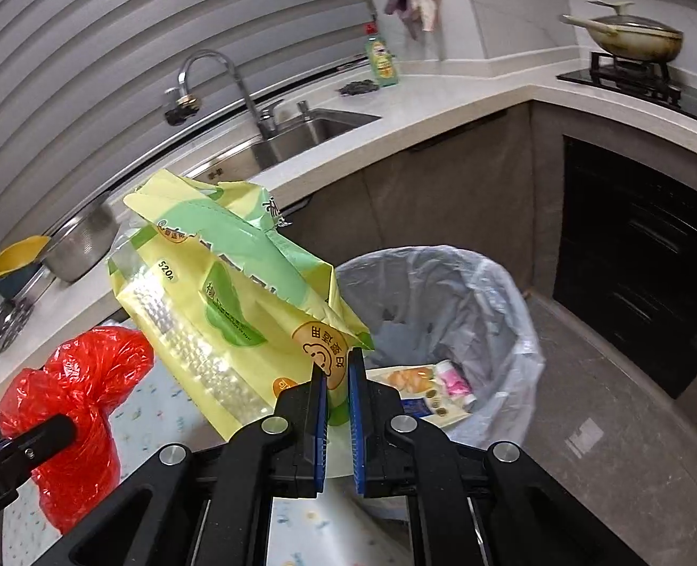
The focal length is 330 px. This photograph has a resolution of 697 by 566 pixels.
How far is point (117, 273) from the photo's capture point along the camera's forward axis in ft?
0.48

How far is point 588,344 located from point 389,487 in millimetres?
1180

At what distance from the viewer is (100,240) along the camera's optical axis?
2.009 ft

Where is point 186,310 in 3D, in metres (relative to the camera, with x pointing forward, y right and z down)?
(0.147, -0.079, 0.014)

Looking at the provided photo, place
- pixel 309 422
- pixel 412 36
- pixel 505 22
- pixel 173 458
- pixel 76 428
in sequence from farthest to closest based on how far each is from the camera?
pixel 412 36
pixel 505 22
pixel 76 428
pixel 309 422
pixel 173 458

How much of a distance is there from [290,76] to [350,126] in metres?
0.46

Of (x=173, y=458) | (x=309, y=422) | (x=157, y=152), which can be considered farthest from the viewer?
(x=157, y=152)

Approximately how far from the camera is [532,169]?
780 millimetres

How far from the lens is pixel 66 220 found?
2.702 ft

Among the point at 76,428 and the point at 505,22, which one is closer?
the point at 76,428

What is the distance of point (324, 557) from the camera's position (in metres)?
0.17

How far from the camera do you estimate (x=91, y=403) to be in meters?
0.14

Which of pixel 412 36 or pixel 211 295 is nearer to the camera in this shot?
pixel 211 295

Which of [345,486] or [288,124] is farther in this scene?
[288,124]

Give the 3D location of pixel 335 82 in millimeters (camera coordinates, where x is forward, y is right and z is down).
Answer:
(986, -39, -689)

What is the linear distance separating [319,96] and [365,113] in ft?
1.24

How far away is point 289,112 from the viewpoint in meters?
0.97

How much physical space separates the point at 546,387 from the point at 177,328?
1061 millimetres

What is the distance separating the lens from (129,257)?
14.9cm

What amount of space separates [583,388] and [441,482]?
1.08 m

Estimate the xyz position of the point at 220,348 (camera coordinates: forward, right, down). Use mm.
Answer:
(145, -60, 31)

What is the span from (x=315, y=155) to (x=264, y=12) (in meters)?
0.72

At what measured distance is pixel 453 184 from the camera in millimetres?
689
